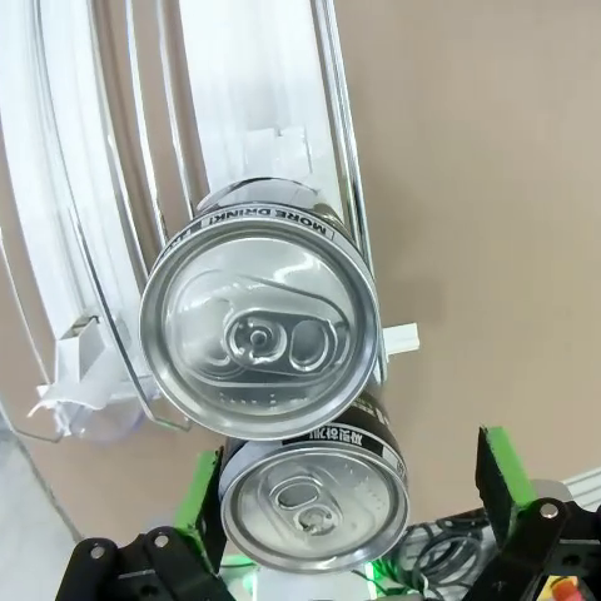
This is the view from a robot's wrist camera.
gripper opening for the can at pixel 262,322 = 56 millimetres
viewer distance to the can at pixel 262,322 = 99 millimetres
